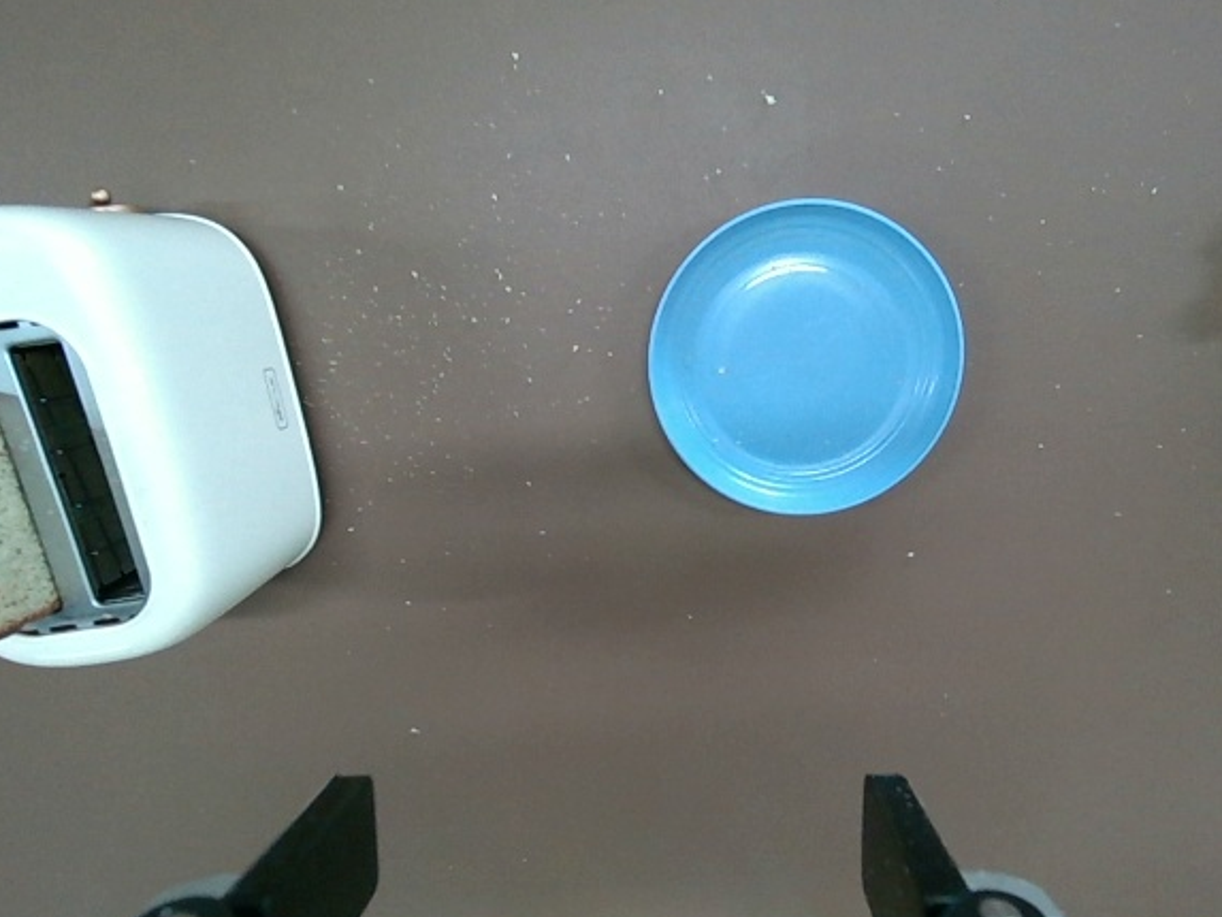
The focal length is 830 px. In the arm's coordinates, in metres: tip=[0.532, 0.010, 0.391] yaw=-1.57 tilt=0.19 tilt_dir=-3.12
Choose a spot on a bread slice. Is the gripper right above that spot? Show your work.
Bread slice: pixel (20, 589)
Where the gripper would land: (655, 416)
Gap right in the image ≈ -0.295 m
Gap up in the image ≈ -0.044 m
Image right, in the arm's axes = (cos(yaw), sin(yaw)) = (cos(-1.57), sin(-1.57)) = (0.001, -1.000)
Image up, in the arm's axes = (-sin(yaw), cos(yaw)) = (1.000, 0.001)
Move = gap right × image right + gap up × image up = -0.295 × (0.001, -1.000) + (-0.044) × (1.000, 0.001) = (-0.044, 0.295) m
New position = tip + move = (0.532, 0.010) + (-0.044, 0.295) = (0.488, 0.305) m
Length of the move = √((-0.044)² + 0.295²) = 0.298 m
Lined up (within 0.02 m)? 0.298 ≥ 0.02, so no
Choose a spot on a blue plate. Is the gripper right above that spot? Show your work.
Blue plate: pixel (807, 352)
Where the gripper would land: (655, 416)
Gap right in the image ≈ 0.098 m
Gap up in the image ≈ 0.037 m
Image right, in the arm's axes = (cos(yaw), sin(yaw)) = (cos(-1.57), sin(-1.57)) = (0.001, -1.000)
Image up, in the arm's axes = (-sin(yaw), cos(yaw)) = (1.000, 0.001)
Move = gap right × image right + gap up × image up = 0.098 × (0.001, -1.000) + 0.037 × (1.000, 0.001) = (0.037, -0.098) m
New position = tip + move = (0.532, 0.010) + (0.037, -0.098) = (0.569, -0.088) m
Length of the move = √(0.037² + (-0.098)²) = 0.105 m
Lined up (within 0.02 m)? 0.105 ≥ 0.02, so no
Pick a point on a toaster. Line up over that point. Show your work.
Toaster: pixel (139, 376)
Where the gripper would land: (655, 416)
Gap right in the image ≈ -0.237 m
Gap up in the image ≈ 0.051 m
Image right, in the arm's axes = (cos(yaw), sin(yaw)) = (cos(-1.57), sin(-1.57)) = (0.001, -1.000)
Image up, in the arm's axes = (-sin(yaw), cos(yaw)) = (1.000, 0.001)
Move = gap right × image right + gap up × image up = -0.237 × (0.001, -1.000) + 0.051 × (1.000, 0.001) = (0.051, 0.237) m
New position = tip + move = (0.532, 0.010) + (0.051, 0.237) = (0.583, 0.247) m
Length of the move = √(0.051² + 0.237²) = 0.242 m
Lined up before moving (within 0.02 m)? 0.242 ≥ 0.02, so no
